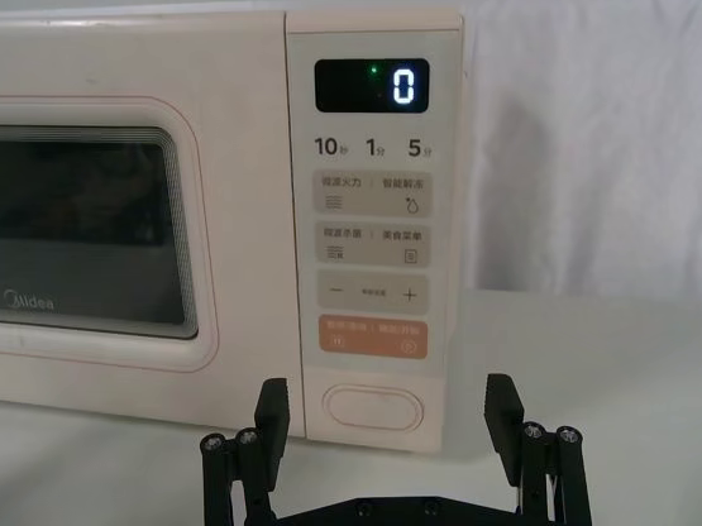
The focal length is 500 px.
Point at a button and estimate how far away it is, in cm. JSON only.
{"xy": [387, 409], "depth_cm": 28.2}
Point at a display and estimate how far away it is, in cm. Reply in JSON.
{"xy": [352, 84], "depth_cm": 22.8}
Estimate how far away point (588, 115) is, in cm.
52.4
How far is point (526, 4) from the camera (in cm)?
50.8
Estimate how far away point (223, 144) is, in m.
0.25
